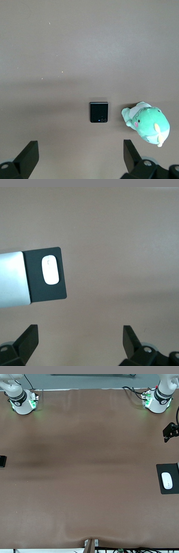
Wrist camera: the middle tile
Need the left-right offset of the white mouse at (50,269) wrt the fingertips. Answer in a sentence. The side offset from the fingertips to the white mouse at (50,269) works out to 14.4 centimetres to the left.
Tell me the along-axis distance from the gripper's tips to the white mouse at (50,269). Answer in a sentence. Looking down the gripper's axis, the fingertips are behind the white mouse at (50,269) by 40.5 centimetres.
